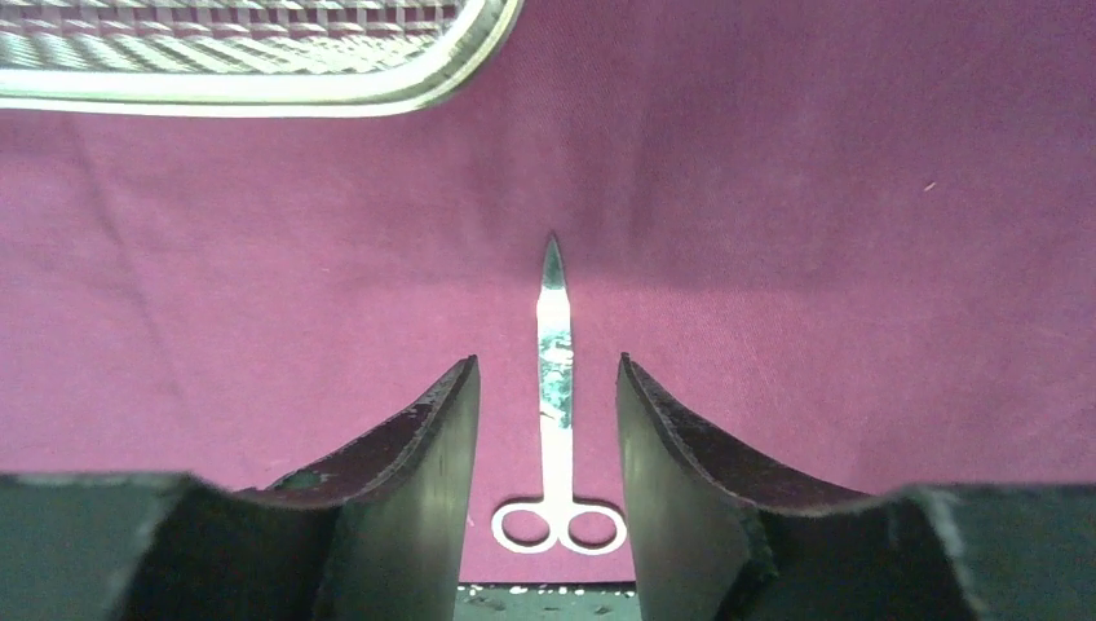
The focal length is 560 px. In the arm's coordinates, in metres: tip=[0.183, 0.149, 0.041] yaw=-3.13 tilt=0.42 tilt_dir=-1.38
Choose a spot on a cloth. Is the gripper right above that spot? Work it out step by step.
Cloth: pixel (800, 168)
Where the gripper would land: (555, 317)
Offset right in the picture: about 0.067 m
Offset up in the picture: about 0.048 m
Picture right, in the arm's axes = (cos(yaw), sin(yaw)) = (cos(-3.13), sin(-3.13)) = (-1.000, -0.012)
Picture up, in the arm's axes = (-sin(yaw), cos(yaw)) = (0.012, -1.000)
Move = offset right * picture right + offset up * picture up = 0.067 * (-1.000, -0.012) + 0.048 * (0.012, -1.000) = (-0.066, -0.049) m
Goal = tip + move = (0.183, 0.149) + (-0.066, -0.049) = (0.117, 0.100) m
Length of the move = sqrt((-0.066)^2 + (-0.049)^2) = 0.082 m
Lined up (within 0.02 m)? 0.082 >= 0.02, so no
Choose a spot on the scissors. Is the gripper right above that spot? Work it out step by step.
Scissors: pixel (557, 507)
Where the gripper would land: (555, 317)
Offset right in the picture: about 0.001 m
Offset up in the picture: about -0.084 m
Picture right, in the arm's axes = (cos(yaw), sin(yaw)) = (cos(-3.13), sin(-3.13)) = (-1.000, -0.012)
Picture up, in the arm's axes = (-sin(yaw), cos(yaw)) = (0.012, -1.000)
Move = offset right * picture right + offset up * picture up = 0.001 * (-1.000, -0.012) + (-0.084) * (0.012, -1.000) = (-0.002, 0.084) m
Goal = tip + move = (0.183, 0.149) + (-0.002, 0.084) = (0.181, 0.233) m
Length of the move = sqrt((-0.002)^2 + 0.084^2) = 0.084 m
Lined up (within 0.02 m)? 0.084 >= 0.02, so no
